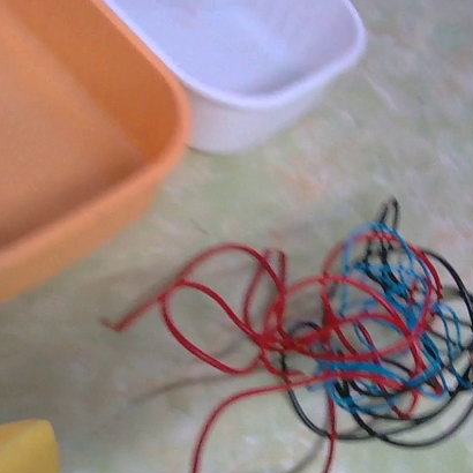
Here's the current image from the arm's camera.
what's the in-plane offset to the white tray at (256, 61) from the tool tip's line
Options: left 2.2cm; down 4.6cm | right 2.2cm; down 4.6cm | right 2.2cm; up 4.6cm | left 2.2cm; up 4.6cm
left 2.2cm; up 4.6cm
find the forward offset of the orange tray at (49, 122) from the fingertips along the tool axis
Options: 20.7cm | 10.3cm
20.7cm
How far does the TCP still need to travel forward to reach the level of the white tray at (256, 61)?
Options: 31.9cm | 17.1cm
31.9cm
